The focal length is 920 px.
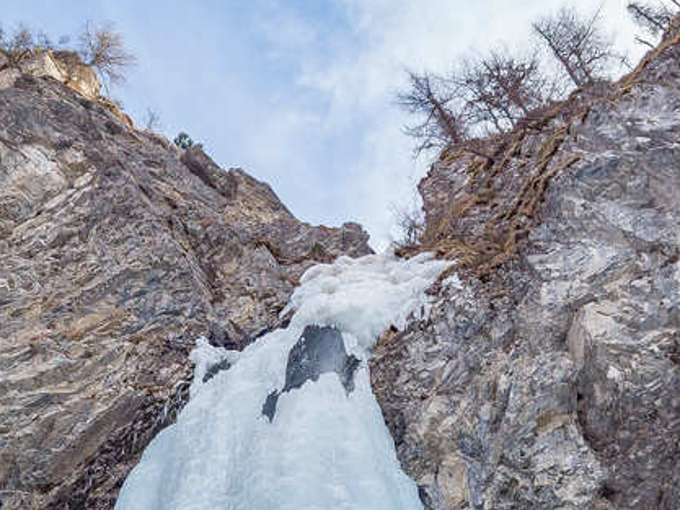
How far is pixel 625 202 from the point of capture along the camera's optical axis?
10915 mm

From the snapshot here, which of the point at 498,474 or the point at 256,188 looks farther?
the point at 256,188

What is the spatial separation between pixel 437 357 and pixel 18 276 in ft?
20.0

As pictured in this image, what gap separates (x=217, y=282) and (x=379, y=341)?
393cm

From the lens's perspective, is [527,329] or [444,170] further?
[444,170]

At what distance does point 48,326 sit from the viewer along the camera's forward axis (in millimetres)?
12223

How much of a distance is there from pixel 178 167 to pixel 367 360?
8.02 m

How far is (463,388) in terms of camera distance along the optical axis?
10.2 m

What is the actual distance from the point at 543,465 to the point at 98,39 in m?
15.2

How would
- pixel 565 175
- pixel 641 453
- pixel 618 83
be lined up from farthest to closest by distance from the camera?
pixel 618 83 > pixel 565 175 > pixel 641 453

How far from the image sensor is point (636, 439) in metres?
9.31

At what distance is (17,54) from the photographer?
1700 centimetres

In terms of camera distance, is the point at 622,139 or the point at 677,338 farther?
the point at 622,139

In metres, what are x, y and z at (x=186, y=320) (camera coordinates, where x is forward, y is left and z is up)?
(12.75, 2.15, -0.91)

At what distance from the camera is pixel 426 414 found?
10129 millimetres

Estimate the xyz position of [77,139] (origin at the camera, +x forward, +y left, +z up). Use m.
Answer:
(14.92, 4.30, 1.90)

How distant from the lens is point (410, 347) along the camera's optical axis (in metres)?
10.9

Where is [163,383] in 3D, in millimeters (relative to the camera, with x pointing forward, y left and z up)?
(11840, 2317, -1687)

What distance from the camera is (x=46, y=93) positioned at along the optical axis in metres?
15.7

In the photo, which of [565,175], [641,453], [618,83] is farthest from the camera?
[618,83]

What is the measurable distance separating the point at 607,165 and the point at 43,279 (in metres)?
7.42

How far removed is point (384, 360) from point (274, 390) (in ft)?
4.33

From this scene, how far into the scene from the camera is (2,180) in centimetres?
1386
